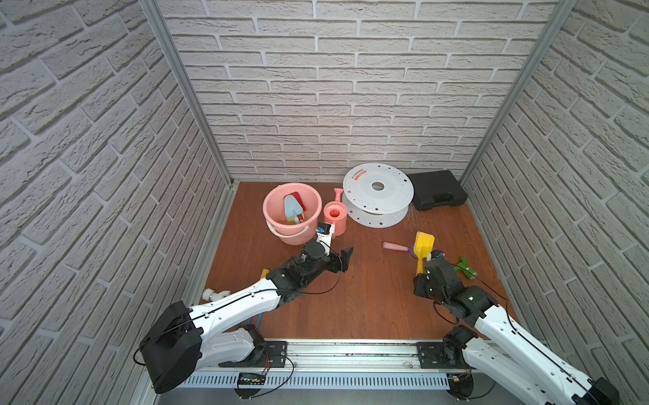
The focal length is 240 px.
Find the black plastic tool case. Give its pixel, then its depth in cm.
(434, 188), 111.0 cm
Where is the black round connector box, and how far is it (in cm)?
(463, 383), 74.0 cm
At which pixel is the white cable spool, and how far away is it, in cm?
(375, 195), 104.2 cm
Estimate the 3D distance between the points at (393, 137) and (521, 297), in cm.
78.1
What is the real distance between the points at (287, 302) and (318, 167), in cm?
75.3
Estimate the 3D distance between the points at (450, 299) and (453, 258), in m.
0.407
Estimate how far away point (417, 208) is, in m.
1.106
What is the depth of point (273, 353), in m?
0.754
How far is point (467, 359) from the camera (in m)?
0.629
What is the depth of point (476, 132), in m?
1.052
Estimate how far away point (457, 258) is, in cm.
96.8
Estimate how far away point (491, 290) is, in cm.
69.5
